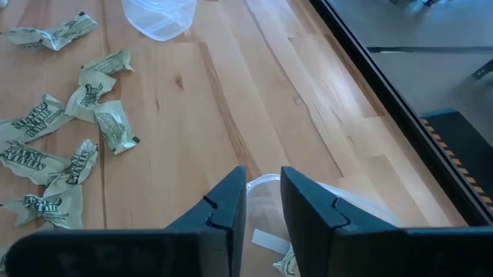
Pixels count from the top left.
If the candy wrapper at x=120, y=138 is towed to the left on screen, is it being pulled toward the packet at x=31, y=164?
Yes.
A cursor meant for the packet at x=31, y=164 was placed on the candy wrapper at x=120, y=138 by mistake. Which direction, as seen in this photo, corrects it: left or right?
Left.
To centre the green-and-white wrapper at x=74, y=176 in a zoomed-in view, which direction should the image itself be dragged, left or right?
Right.
